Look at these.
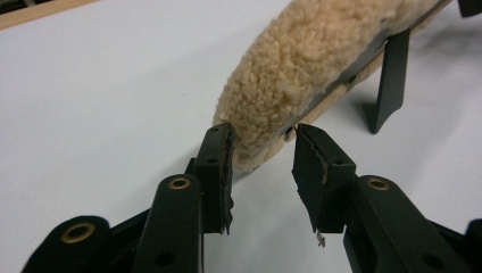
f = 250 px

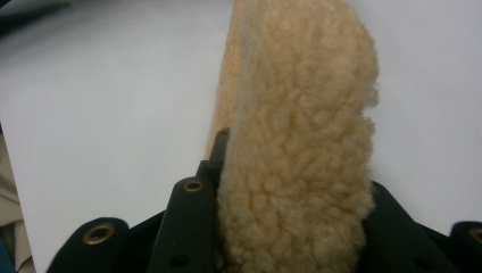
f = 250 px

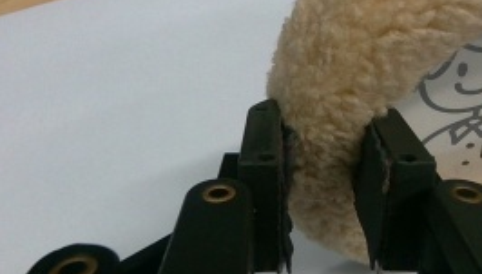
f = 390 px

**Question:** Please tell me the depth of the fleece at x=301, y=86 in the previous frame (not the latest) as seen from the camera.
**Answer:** 7 cm

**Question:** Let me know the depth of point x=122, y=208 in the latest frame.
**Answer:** 20 cm

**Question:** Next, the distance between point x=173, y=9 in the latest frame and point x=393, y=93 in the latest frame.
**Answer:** 24 cm

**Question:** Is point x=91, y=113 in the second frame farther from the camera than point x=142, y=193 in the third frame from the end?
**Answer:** yes

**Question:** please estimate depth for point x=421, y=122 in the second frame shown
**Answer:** 18 cm

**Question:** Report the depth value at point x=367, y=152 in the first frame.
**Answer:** 19 cm

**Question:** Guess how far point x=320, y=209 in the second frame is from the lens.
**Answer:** 6 cm

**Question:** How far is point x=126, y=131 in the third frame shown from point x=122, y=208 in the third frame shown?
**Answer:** 5 cm

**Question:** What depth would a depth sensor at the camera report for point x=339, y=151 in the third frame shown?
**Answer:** 9 cm

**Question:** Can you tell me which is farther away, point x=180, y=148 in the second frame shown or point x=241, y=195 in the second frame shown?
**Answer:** point x=180, y=148 in the second frame shown

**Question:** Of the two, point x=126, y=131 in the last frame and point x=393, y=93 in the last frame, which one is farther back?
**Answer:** point x=126, y=131 in the last frame

